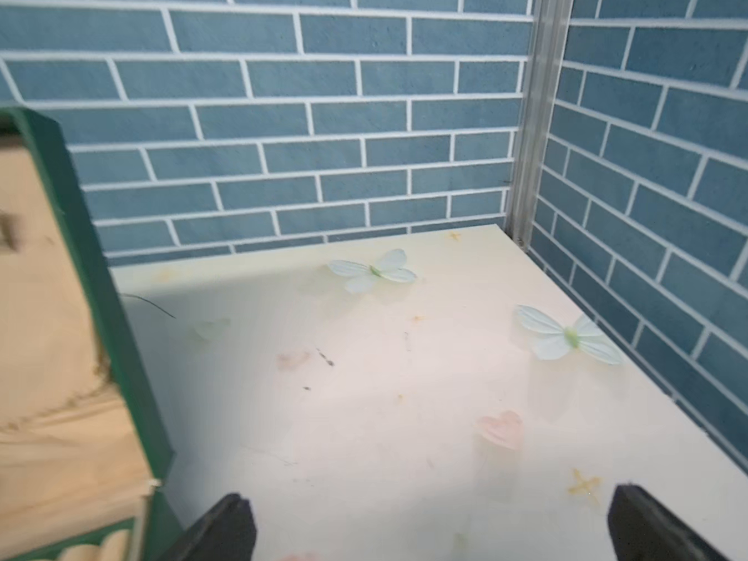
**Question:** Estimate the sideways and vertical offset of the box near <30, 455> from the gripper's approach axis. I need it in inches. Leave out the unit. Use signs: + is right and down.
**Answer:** -7.3, 2.2

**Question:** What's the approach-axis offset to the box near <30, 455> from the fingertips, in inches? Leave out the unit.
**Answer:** 2.4

